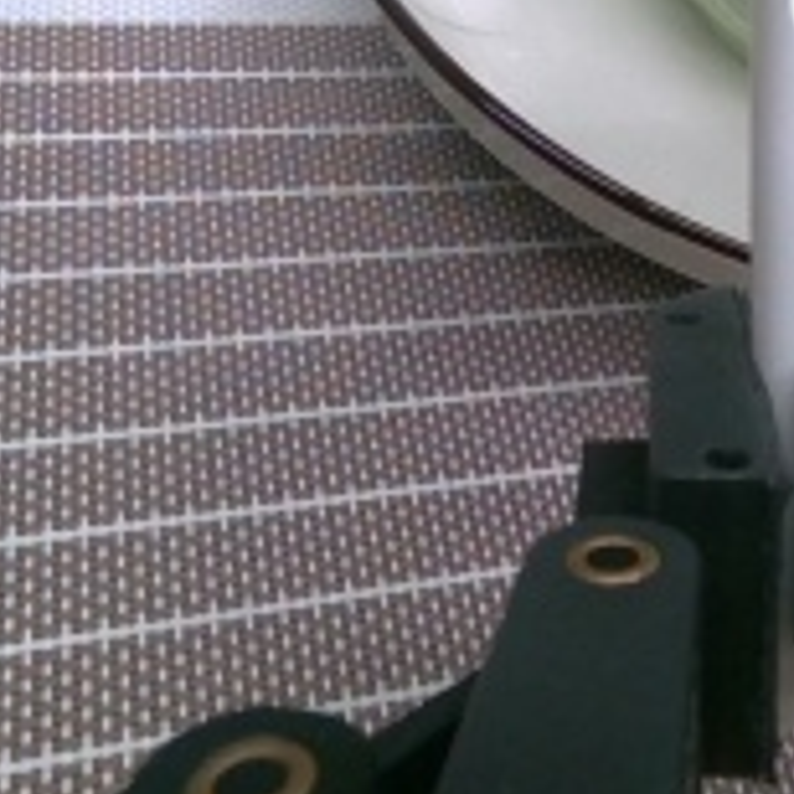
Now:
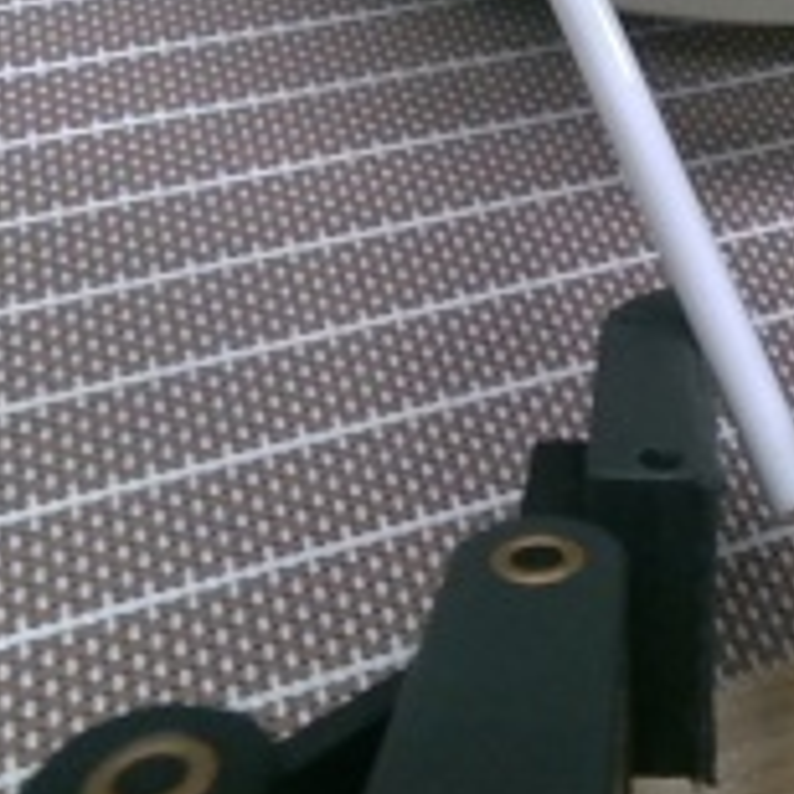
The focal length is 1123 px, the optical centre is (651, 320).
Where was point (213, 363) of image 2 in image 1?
[349, 586]
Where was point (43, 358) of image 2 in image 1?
[198, 561]
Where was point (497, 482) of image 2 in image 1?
hidden
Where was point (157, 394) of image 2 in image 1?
[297, 611]
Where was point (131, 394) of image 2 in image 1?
[274, 608]
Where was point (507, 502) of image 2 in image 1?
hidden
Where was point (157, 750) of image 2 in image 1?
on the gripper
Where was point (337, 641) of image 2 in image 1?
out of view
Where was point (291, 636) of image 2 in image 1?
out of view
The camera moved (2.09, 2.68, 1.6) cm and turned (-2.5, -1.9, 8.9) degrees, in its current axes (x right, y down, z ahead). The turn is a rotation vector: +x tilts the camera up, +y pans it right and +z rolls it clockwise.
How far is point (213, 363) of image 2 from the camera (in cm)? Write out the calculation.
Match in image 1: (349, 586)
Lens distortion: small
With the camera's turn undone = (349, 586) rotated by (2.5, 1.9, -8.9) degrees = (431, 573)
Shift in x = 431 - 213 = 218 px
Pixels from centre = 431 - 651 = -220 px
Depth = (focal length * move right - pixels from centre * move ahead) / shift = (1123 * 2.09 - (-220) * 1.6) / 218 = (2347.07 - (-352)) / 218 = 2699.07 / 218 = 12.4 cm
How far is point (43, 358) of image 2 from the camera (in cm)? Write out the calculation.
Match in image 1: (198, 561)
Lens distortion: small
With the camera's turn undone = (198, 561) rotated by (2.5, 1.9, -8.9) degrees = (283, 570)
Shift in x = 283 - 43 = 240 px
Pixels from centre = 283 - 651 = -368 px
Depth = (focal length * move right - pixels from centre * move ahead) / shift = (1123 * 2.09 - (-368) * 1.6) / 240 = (2347.07 - (-588.8)) / 240 = 2935.87 / 240 = 12.2 cm
